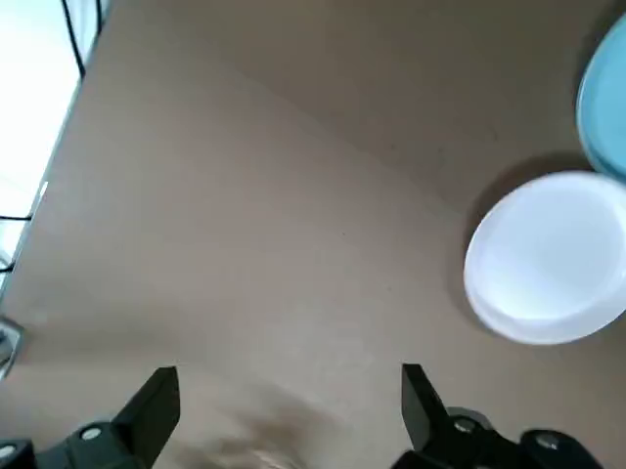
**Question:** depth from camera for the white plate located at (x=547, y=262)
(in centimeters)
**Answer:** The white plate located at (x=547, y=262) sits about 39.8cm away.

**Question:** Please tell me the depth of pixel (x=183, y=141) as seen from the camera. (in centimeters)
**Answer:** About 38.9cm.

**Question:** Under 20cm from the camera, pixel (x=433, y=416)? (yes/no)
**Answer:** yes

